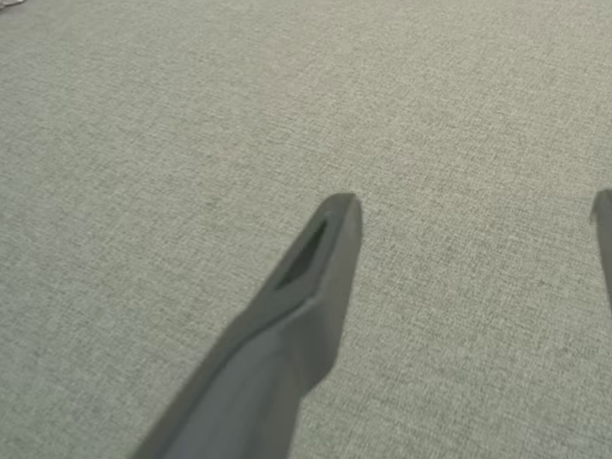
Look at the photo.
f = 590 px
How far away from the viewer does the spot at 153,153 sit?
Estimated at 29.0 cm.
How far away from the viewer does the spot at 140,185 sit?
Estimated at 27.8 cm.
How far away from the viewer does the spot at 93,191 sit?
Estimated at 28.3 cm.
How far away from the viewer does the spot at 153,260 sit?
Estimated at 25.1 cm.
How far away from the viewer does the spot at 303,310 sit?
Estimated at 8.3 cm.
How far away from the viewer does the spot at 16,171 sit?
Estimated at 30.7 cm.
